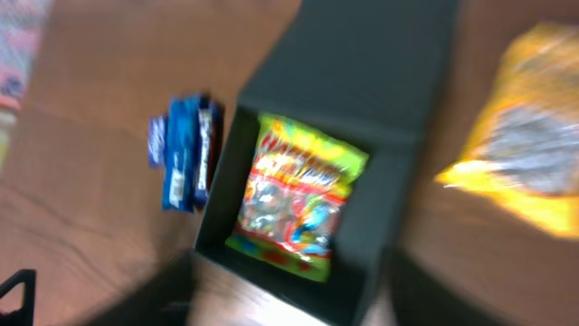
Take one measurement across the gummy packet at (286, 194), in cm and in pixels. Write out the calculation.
Actual span ≈ 12.3 cm
Edges: (247, 181), (339, 212)
Span in pixels = sqrt((339 - 247)^2 + (212 - 181)^2) = 97 px
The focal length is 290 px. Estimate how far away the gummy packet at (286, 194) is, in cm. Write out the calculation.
Depth = focal length * actual span / span in pixels = 290 * 12.3 / 97 = 36.8 cm
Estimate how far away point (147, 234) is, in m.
0.477
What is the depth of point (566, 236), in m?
0.268
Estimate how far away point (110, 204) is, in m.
0.523
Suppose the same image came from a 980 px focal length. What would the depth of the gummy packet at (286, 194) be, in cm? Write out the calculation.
Depth = focal length * actual span / span in pixels = 980 * 12.3 / 97 = 124.3 cm
